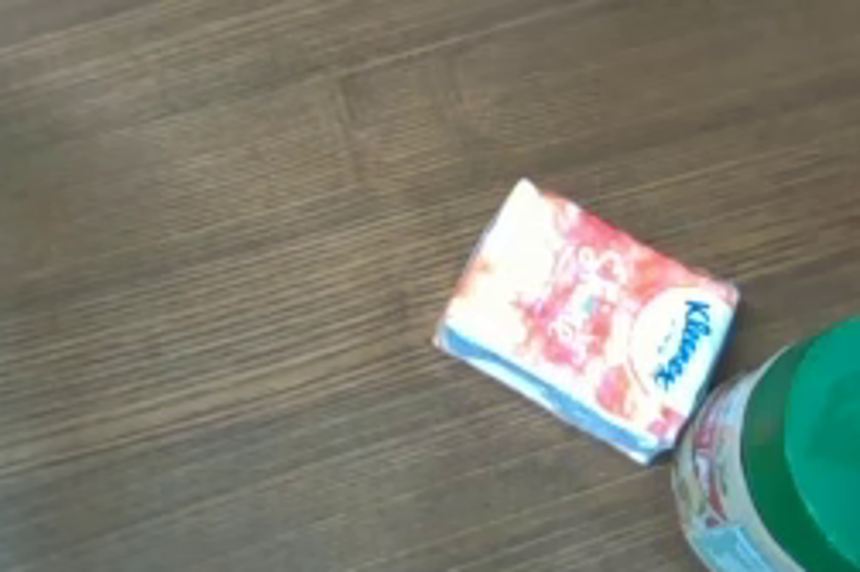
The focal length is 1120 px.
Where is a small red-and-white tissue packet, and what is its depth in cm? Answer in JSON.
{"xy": [580, 316], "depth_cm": 31.6}
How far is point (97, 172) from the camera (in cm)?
34.9
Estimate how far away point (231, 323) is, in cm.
33.5
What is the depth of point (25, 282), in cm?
33.6
